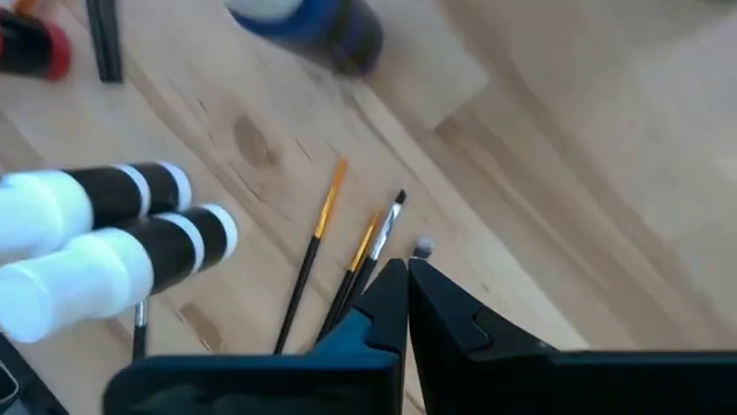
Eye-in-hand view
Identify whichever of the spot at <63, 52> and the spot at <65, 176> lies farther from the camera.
spot at <63, 52>
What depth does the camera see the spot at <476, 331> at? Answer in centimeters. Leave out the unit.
6.4
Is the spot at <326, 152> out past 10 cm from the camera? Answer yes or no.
Yes.
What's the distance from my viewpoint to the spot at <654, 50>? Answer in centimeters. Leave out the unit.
15.0
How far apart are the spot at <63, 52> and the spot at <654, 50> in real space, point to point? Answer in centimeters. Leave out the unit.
29.8
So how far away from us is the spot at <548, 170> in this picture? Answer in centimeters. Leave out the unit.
16.7
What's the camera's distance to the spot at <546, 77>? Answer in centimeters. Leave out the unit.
16.0
